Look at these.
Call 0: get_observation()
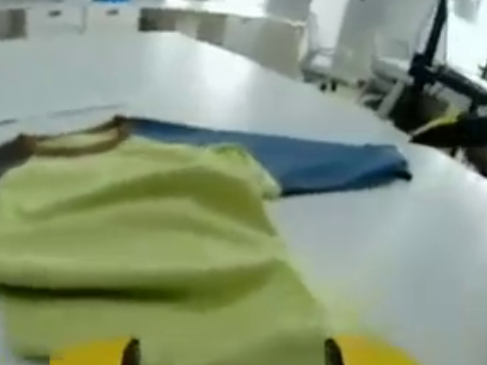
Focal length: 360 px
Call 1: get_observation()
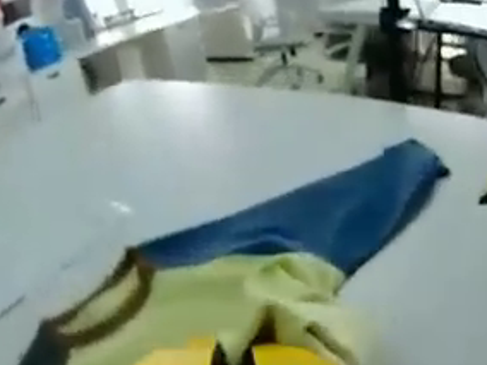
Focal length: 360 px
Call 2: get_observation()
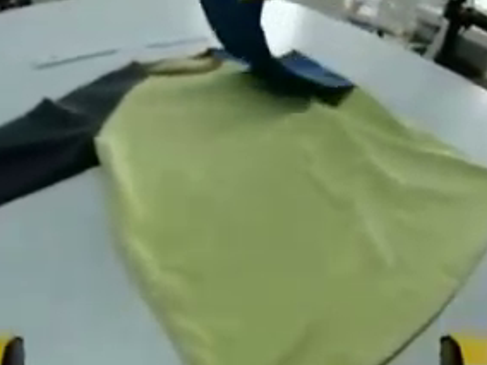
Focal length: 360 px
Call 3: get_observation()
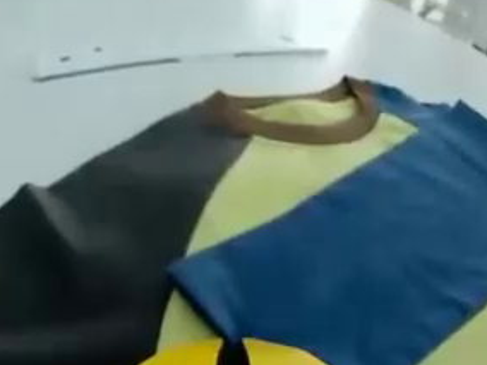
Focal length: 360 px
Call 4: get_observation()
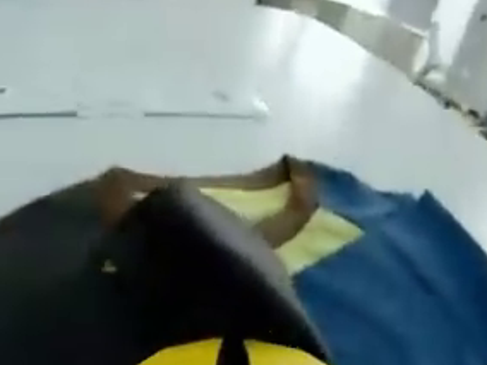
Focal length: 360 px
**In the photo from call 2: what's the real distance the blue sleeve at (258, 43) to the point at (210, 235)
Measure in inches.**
around 9.4 in

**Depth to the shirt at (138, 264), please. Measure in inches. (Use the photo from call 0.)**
around 7.8 in

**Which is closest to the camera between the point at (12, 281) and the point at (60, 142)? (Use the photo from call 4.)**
the point at (12, 281)

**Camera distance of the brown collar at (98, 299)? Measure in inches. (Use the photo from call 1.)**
around 12.4 in

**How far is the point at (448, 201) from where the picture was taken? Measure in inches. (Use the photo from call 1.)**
around 14.2 in

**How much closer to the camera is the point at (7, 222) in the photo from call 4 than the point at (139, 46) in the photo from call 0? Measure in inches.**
27.2 in

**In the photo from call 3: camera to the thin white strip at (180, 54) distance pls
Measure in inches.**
around 12.4 in

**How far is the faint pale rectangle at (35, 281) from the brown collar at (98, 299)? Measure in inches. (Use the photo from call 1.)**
around 4.1 in

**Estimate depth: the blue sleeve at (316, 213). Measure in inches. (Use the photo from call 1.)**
around 15.0 in

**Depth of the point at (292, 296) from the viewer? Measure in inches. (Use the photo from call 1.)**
around 9.9 in

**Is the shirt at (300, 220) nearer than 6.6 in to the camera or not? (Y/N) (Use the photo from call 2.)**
N

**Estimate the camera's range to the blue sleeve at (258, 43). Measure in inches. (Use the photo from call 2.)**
around 14.9 in

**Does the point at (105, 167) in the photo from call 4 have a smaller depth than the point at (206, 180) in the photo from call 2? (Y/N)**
Y

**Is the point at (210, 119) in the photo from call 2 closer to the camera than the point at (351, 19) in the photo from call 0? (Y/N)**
Y

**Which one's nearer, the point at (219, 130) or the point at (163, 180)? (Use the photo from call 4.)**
the point at (163, 180)

